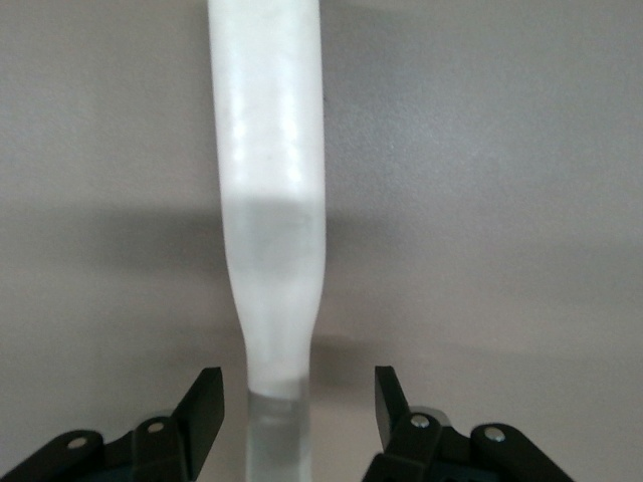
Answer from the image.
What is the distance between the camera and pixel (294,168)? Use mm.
Approx. 142 millimeters.
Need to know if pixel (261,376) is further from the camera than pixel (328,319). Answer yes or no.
No.
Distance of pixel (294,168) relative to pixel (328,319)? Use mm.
Approx. 84 millimeters.
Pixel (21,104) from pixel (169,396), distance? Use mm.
Approx. 158 millimeters.
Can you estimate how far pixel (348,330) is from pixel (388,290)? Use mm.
Approx. 28 millimeters.
